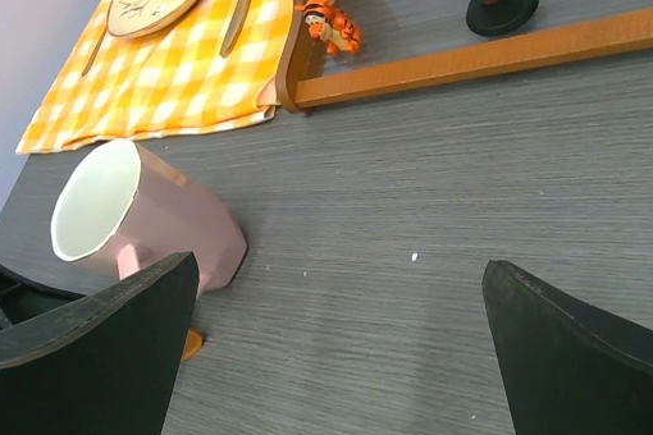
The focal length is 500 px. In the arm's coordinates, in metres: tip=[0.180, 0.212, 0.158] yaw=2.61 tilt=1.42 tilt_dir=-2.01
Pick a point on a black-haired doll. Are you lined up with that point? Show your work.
Black-haired doll: at (505, 0)
Spot straight below the gripper: (490, 367)
Offset right in the picture ≈ 0.051 m
Offset up in the picture ≈ 0.218 m
Picture right, in the arm's axes = (cos(yaw), sin(yaw)) = (cos(2.61), sin(2.61)) = (-0.862, 0.507)
Picture up, in the arm's axes = (-sin(yaw), cos(yaw)) = (-0.507, -0.862)
Move = offset right × picture right + offset up × picture up = 0.051 × (-0.862, 0.507) + 0.218 × (-0.507, -0.862) = (-0.154, -0.162) m
New position = tip + move = (0.180, 0.212) + (-0.154, -0.162) = (0.026, 0.050) m
Distance to move = √((-0.154)² + (-0.162)²) = 0.224 m
Lined up (within 0.02 m)? 0.224 ≥ 0.02, so no
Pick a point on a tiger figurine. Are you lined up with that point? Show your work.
Tiger figurine: at (332, 26)
Spot straight below the gripper: (490, 367)
Offset right in the picture ≈ -0.064 m
Offset up in the picture ≈ 0.236 m
Picture right, in the arm's axes = (cos(yaw), sin(yaw)) = (cos(2.61), sin(2.61)) = (-0.862, 0.507)
Picture up, in the arm's axes = (-sin(yaw), cos(yaw)) = (-0.507, -0.862)
Move = offset right × picture right + offset up × picture up = -0.064 × (-0.862, 0.507) + 0.236 × (-0.507, -0.862) = (-0.064, -0.236) m
New position = tip + move = (0.180, 0.212) + (-0.064, -0.236) = (0.116, -0.024) m
Distance to move = √((-0.064)² + (-0.236)²) = 0.245 m
Lined up (within 0.02 m)? 0.245 ≥ 0.02, so no
